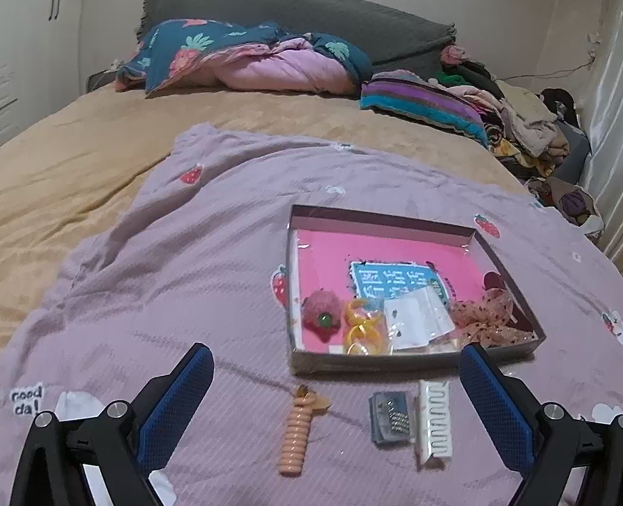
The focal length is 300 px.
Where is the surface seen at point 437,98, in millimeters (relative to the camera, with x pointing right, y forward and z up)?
(520, 1089, 664)

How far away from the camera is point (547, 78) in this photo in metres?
1.475

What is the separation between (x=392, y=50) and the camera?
1633 millimetres

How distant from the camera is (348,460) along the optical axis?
0.649 ft

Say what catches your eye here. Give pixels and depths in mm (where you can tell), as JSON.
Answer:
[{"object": "small grey packet", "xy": [389, 418], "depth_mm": 215}, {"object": "dotted peach bow", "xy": [486, 318], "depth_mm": 307}, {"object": "coiled peach hair tie", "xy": [295, 431]}, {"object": "shallow box", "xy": [383, 364], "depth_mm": 248}, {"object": "red flower clip", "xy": [319, 318], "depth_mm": 277}, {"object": "tan bed", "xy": [40, 171]}]

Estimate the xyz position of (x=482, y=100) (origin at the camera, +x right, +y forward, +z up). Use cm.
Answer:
(95.2, 136.7, 88.9)

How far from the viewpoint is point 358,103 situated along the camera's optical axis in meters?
1.210

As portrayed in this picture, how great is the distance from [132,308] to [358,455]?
0.857 ft

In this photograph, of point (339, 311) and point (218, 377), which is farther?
point (339, 311)

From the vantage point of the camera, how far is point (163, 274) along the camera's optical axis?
316 mm

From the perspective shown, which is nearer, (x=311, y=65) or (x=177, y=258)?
(x=177, y=258)

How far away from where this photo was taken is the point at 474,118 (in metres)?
1.122

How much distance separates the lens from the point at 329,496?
17.2 cm

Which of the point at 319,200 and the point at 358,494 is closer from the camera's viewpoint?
the point at 358,494

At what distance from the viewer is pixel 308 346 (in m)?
0.278

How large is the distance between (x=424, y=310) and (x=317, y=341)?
125 mm

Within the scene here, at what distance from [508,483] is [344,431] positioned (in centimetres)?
17.1

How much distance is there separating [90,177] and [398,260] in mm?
587
